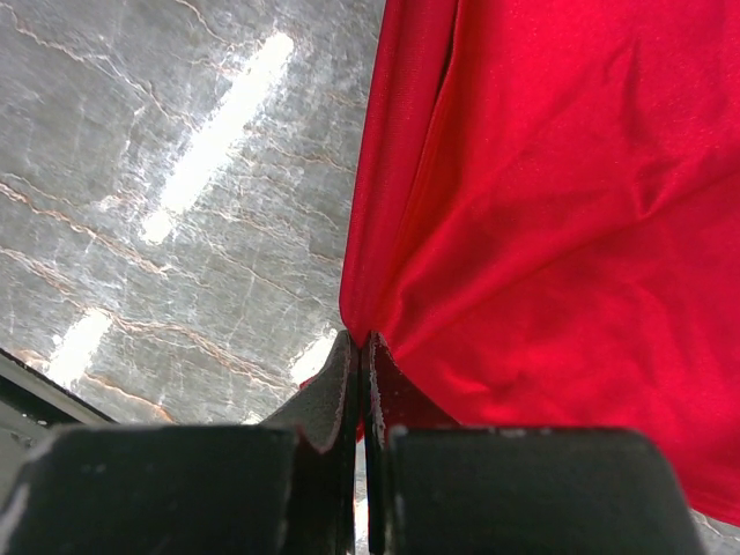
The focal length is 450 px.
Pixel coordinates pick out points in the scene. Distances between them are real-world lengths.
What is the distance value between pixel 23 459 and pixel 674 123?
11.99 inches

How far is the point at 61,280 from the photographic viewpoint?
181 mm

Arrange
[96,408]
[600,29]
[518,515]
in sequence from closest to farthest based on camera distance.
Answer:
[518,515]
[600,29]
[96,408]

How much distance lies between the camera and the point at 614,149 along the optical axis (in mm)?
156

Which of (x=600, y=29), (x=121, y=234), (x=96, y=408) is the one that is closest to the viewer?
(x=600, y=29)

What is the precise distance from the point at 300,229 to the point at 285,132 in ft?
0.117

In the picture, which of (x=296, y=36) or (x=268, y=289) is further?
(x=268, y=289)

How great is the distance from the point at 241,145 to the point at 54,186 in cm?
7.4

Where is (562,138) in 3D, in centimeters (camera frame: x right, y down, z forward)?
(6.7, -4.9, 15.6)

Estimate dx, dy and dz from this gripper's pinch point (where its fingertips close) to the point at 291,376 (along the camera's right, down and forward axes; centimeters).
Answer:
(-3.0, 2.1, 4.4)

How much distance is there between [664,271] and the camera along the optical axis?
169mm

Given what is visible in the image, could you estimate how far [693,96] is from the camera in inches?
5.89

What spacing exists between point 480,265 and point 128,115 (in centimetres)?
13.8

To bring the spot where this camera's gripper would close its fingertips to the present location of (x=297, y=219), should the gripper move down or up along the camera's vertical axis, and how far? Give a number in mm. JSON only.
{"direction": "up", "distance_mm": 43}

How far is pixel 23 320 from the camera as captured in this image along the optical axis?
0.187 m

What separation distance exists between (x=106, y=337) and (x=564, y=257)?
0.187m

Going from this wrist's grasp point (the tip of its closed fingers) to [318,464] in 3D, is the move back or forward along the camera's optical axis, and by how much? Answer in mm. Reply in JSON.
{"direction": "back", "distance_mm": 104}

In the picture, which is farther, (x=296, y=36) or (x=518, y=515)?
(x=296, y=36)

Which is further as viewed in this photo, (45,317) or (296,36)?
(45,317)

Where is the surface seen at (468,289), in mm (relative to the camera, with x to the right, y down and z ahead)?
(38, 4, 169)

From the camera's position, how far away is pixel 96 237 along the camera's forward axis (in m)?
0.175

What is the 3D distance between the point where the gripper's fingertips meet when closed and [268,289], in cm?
5.2

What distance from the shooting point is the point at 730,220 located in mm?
161

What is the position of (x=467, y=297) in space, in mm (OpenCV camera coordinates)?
(37, 7, 170)

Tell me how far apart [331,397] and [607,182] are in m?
0.128

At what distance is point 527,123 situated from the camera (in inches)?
6.08

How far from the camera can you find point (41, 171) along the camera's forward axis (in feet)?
0.549
